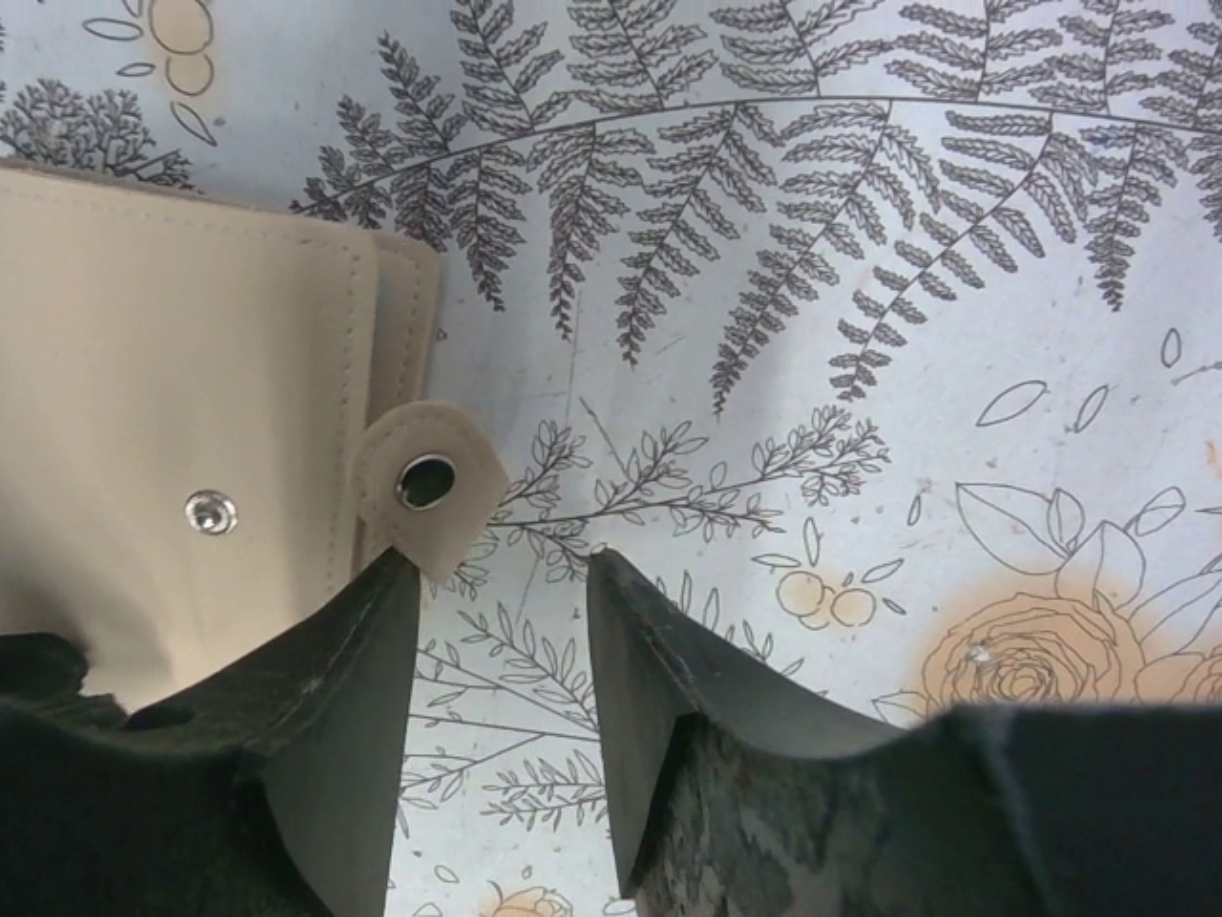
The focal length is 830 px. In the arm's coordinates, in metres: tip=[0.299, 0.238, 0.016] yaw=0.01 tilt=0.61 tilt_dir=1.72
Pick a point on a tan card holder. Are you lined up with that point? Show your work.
Tan card holder: pixel (203, 329)
Spot straight below the gripper: (507, 547)
Error right in the image ≈ -0.045 m
Error up in the image ≈ 0.045 m
Image right, in the arm's axes = (cos(yaw), sin(yaw)) = (cos(0.01), sin(0.01)) = (1.000, 0.010)
Image up, in the arm's axes = (-sin(yaw), cos(yaw)) = (-0.010, 1.000)
Move = error right × image right + error up × image up = -0.045 × (1.000, 0.010) + 0.045 × (-0.010, 1.000) = (-0.045, 0.045) m
Target = tip + move = (0.299, 0.238) + (-0.045, 0.045) = (0.254, 0.283) m
Distance to move = √((-0.045)² + 0.045²) = 0.064 m
Lined up (within 0.02 m)? 0.064 ≥ 0.02, so no
